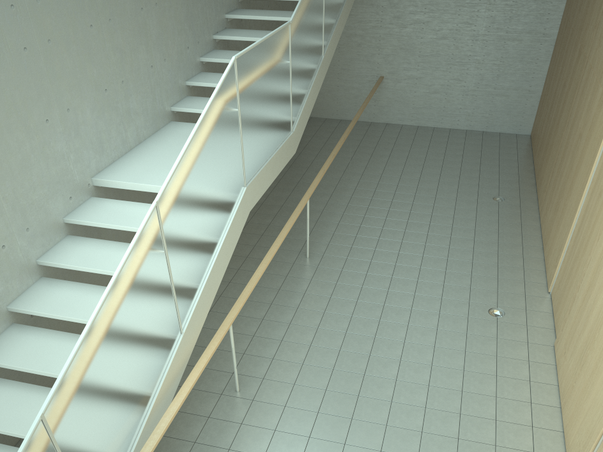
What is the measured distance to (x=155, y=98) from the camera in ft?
22.0

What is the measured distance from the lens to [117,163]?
5.91 meters

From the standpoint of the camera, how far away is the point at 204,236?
14.4 ft

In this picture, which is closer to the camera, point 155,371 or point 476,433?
point 155,371

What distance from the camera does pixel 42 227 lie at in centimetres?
488

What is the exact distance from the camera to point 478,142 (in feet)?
37.4

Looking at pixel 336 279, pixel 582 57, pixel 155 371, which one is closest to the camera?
pixel 155 371

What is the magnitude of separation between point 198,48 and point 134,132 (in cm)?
192

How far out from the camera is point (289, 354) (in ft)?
18.4

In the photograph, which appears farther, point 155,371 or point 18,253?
point 18,253

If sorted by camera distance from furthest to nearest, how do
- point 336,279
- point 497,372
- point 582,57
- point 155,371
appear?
point 582,57, point 336,279, point 497,372, point 155,371

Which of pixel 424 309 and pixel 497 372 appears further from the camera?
pixel 424 309

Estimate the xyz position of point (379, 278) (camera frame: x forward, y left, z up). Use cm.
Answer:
(695, -98, -64)

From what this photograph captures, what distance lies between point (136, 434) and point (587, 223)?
4.83 meters

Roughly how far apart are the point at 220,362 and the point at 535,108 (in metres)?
8.81

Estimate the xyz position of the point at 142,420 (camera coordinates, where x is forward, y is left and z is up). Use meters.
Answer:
(3.53, 1.10, -1.29)

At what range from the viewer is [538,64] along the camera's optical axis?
36.9 ft

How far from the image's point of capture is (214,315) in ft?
20.4

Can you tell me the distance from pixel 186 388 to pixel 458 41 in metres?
9.54

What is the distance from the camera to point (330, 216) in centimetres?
851

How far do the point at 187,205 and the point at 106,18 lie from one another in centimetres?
260

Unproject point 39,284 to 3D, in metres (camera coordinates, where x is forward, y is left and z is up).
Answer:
(4.74, 2.25, -0.49)

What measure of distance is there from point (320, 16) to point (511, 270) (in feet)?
12.4
